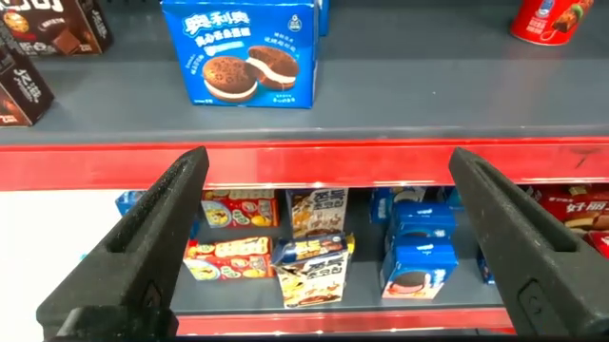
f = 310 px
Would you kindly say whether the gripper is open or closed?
It is open
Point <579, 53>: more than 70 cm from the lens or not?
nope
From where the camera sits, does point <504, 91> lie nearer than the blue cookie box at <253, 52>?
nope
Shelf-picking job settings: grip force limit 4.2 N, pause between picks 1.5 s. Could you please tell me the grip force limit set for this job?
The grip force limit is 4.2 N.
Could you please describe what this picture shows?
An open dark gripper is in front of grey shelves with red edges, which hold packaged snacks, blue cookie boxes and a red can.
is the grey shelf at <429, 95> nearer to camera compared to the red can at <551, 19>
yep
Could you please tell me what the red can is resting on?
The upper grey shelf
